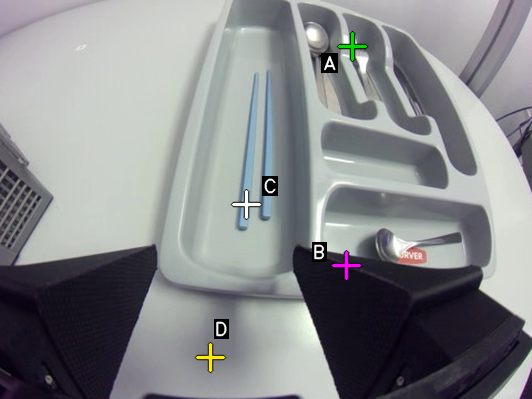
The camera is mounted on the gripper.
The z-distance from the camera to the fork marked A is 28cm.
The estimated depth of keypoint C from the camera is 18cm.
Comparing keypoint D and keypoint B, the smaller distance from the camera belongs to keypoint B.
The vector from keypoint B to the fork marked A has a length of 32cm.
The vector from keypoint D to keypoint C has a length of 11cm.
